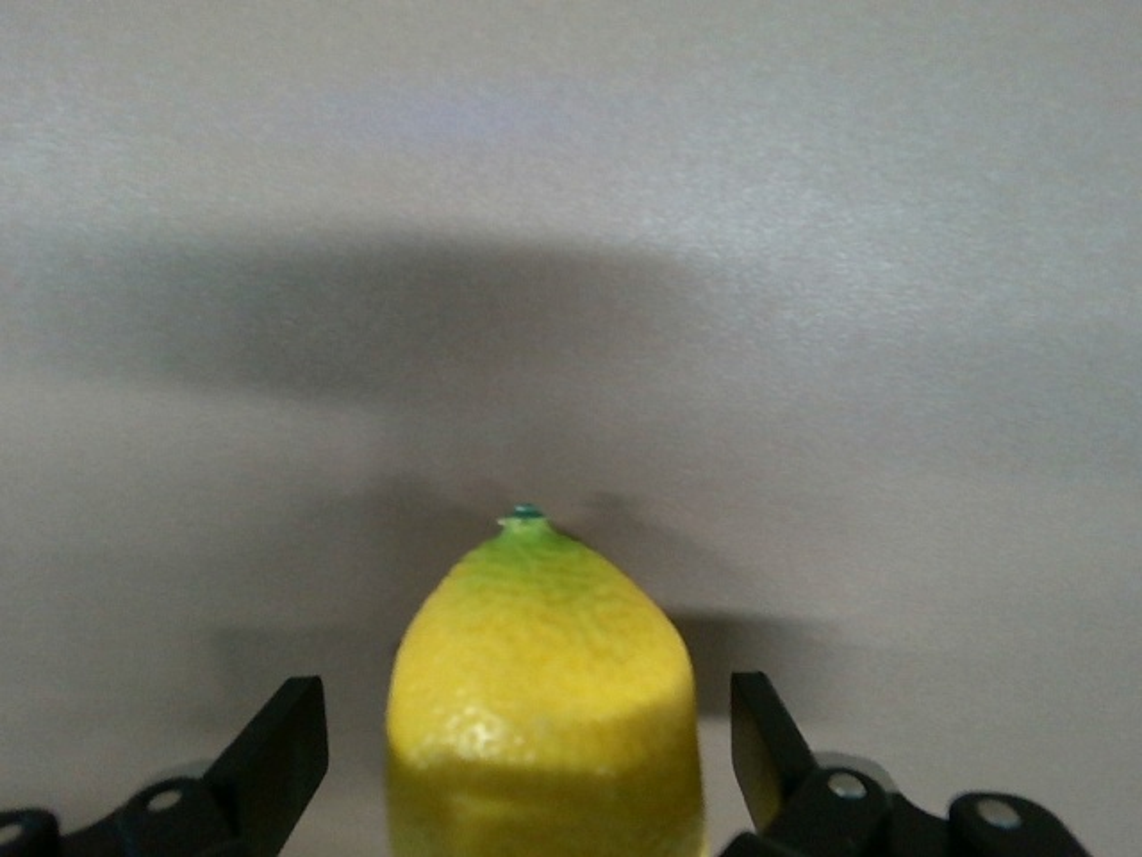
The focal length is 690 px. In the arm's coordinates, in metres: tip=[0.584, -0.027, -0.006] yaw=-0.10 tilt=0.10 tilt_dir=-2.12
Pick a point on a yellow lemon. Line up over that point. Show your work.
Yellow lemon: pixel (539, 698)
Where the gripper would land: (529, 682)
Error right in the image ≈ 0.007 m
Error up in the image ≈ 0.026 m, ignoring height (the point only appears below the landing spot because of the viewpoint)
Image right, in the arm's axes = (cos(yaw), sin(yaw)) = (cos(-0.10), sin(-0.10)) = (0.995, -0.100)
Image up, in the arm's axes = (-sin(yaw), cos(yaw)) = (0.100, 0.995)
Move = error right × image right + error up × image up = 0.007 × (0.995, -0.100) + 0.026 × (0.100, 0.995) = (0.010, 0.025) m
Target = tip + move = (0.584, -0.027) + (0.010, 0.025) = (0.594, -0.002) m
Distance to move = √(0.010² + 0.025²) = 0.027 m
Lined up before moving (within 0.02 m)? 0.027 ≥ 0.02, so no
